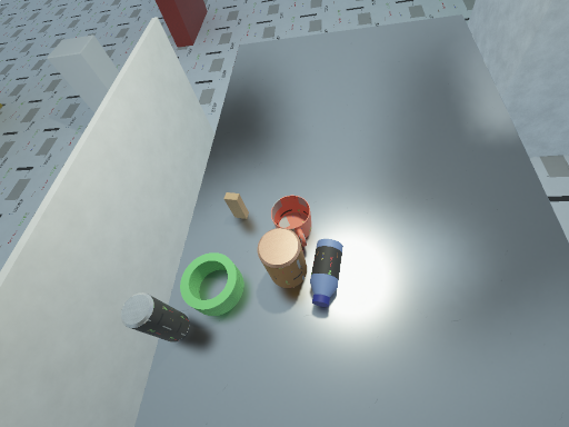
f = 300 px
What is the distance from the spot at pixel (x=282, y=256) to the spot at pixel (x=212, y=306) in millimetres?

About 160 millimeters

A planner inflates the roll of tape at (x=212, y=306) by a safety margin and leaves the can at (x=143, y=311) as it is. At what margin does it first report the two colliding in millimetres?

About 21 millimeters

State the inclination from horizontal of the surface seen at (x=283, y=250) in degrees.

About 0 deg

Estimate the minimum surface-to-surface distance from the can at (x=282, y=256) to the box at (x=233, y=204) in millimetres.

About 121 millimeters

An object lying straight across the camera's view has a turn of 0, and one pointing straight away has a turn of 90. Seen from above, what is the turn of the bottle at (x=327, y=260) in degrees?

About 77 deg

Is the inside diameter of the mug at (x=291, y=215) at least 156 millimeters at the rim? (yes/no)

No

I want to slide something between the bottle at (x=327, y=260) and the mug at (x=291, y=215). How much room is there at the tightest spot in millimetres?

About 18 millimeters

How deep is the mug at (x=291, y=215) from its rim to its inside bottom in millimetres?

About 59 millimeters

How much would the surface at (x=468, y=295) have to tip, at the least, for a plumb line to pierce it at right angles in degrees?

About 0 deg

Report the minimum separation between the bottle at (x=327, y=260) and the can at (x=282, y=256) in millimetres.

About 12 millimeters

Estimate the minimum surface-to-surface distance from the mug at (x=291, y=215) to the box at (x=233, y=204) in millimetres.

About 74 millimeters

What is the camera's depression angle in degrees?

About 56 deg

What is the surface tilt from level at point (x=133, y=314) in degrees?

About 0 deg

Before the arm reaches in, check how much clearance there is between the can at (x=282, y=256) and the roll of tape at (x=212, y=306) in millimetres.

About 55 millimeters

